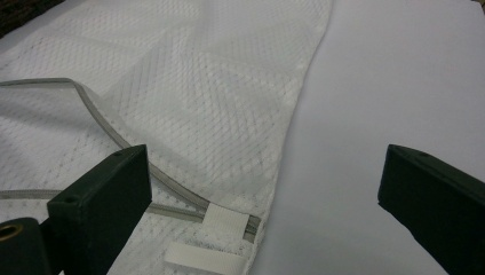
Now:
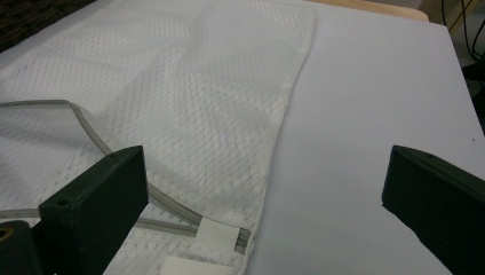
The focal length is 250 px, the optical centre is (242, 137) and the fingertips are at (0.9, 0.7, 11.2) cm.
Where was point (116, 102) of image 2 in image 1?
[122, 82]
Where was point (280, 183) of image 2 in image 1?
[293, 169]
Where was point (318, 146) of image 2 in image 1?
[334, 130]
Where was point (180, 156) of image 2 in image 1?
[187, 139]
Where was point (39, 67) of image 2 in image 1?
[45, 46]
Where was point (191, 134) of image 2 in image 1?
[199, 117]
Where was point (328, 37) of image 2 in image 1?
[347, 15]
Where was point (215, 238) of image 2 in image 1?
[223, 225]
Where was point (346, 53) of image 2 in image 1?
[365, 32]
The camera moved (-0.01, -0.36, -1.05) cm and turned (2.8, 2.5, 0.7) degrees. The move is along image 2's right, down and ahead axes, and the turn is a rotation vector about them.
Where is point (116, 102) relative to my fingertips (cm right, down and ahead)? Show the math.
Match in image 1: (122, 82)
Lens distortion: small
With the camera's turn undone = (122, 82) rotated by (-2.8, -2.5, -0.7) degrees = (109, 95)
Disparity in x = 109 - 116 = -7 px, too small to triangulate
Depth by eye ~ 22.0 cm
Right of the camera = (x - centre x) * depth / focal length = (116 - 242) * 22.0 / 250 = -11.1 cm
Down from the camera = (y - centre y) * depth / focal length = (102 - 137) * 22.0 / 250 = -3.1 cm
From the fingertips = (right, down, depth) - fingertips = (-11.1, -3.1, 22.0) - (0.9, 0.7, 11.2) = (-12.0, -3.8, 10.8) cm
Between the fingers? no
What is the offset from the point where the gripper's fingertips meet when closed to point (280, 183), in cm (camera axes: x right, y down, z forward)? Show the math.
Match in image 1: (293, 169)
Lens distortion: small
With the camera's turn undone = (293, 169) rotated by (-2.8, -2.5, -0.7) degrees = (283, 181)
Disparity in x = 283 - 280 = 3 px, too small to triangulate
Depth by eye ~ 17.3 cm
Right of the camera = (x - centre x) * depth / focal length = (280 - 242) * 17.3 / 250 = 2.6 cm
Down from the camera = (y - centre y) * depth / focal length = (183 - 137) * 17.3 / 250 = 3.2 cm
From the fingertips = (right, down, depth) - fingertips = (2.6, 3.2, 17.3) - (0.9, 0.7, 11.2) = (1.7, 2.5, 6.1) cm
Between the fingers? no
